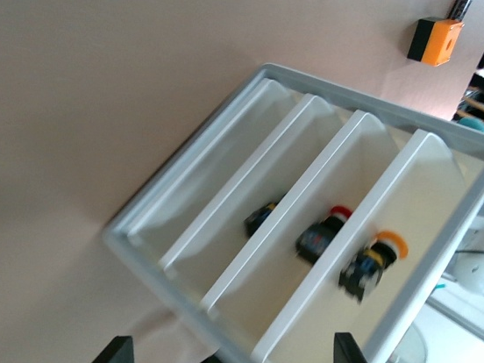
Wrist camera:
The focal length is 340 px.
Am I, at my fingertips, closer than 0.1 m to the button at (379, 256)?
No.
